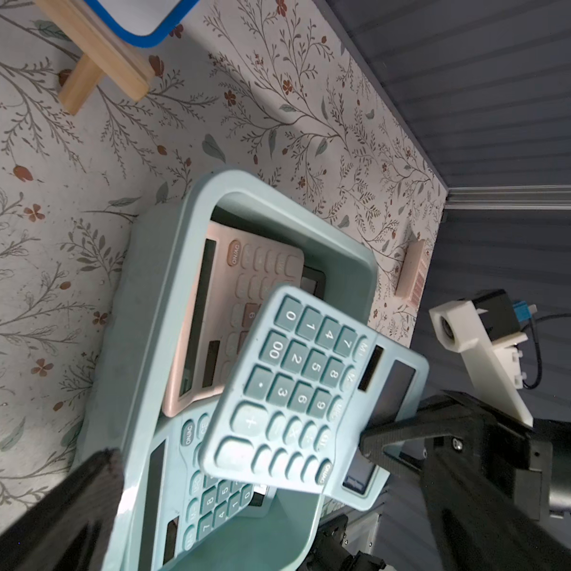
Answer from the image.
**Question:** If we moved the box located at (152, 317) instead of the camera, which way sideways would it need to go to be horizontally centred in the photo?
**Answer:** Right

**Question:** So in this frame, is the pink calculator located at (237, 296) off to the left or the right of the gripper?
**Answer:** Left

